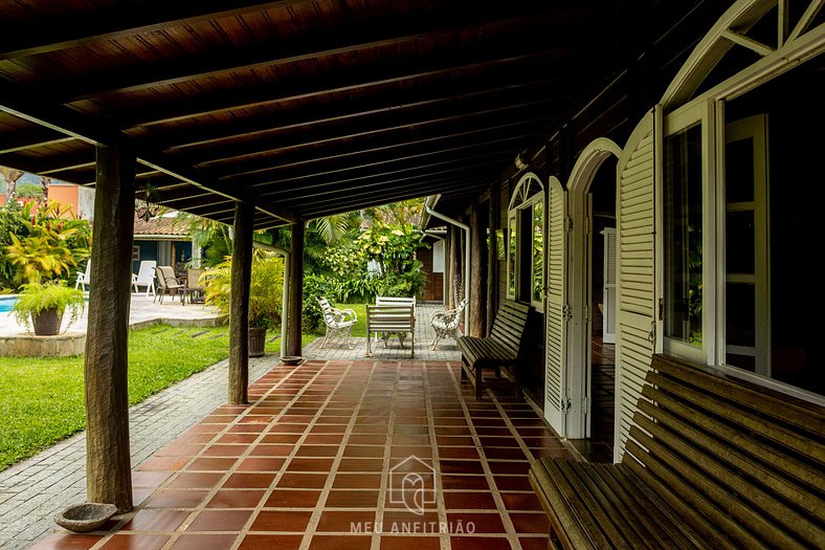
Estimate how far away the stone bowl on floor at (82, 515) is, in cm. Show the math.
Opposite edges: (55, 519), (117, 511)
Physical size: about 33.3 cm
Apparent size = sqrt((117 - 55)^2 + (519 - 511)^2) = 63 px
Focal length: about 500 px
Distance from the camera = focal length * physical size / apparent size = 500 * 33.3 / 63 = 264.3 cm
